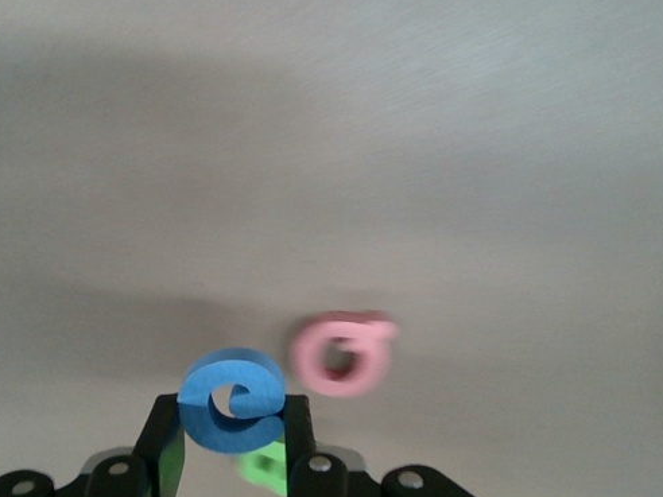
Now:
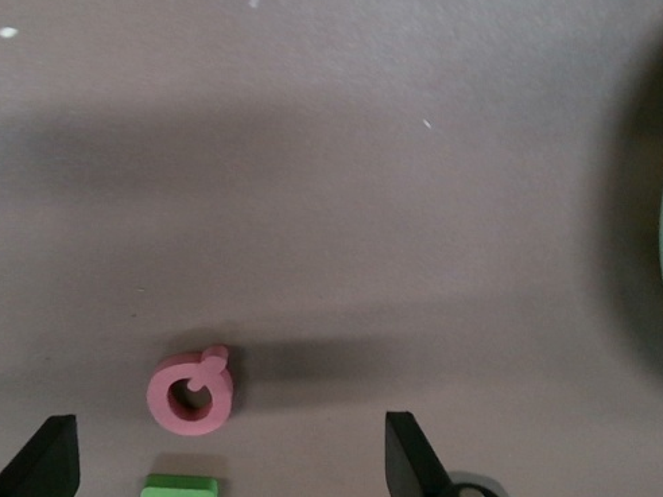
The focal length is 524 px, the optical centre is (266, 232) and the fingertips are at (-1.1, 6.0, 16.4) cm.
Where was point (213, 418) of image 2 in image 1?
[364, 383]
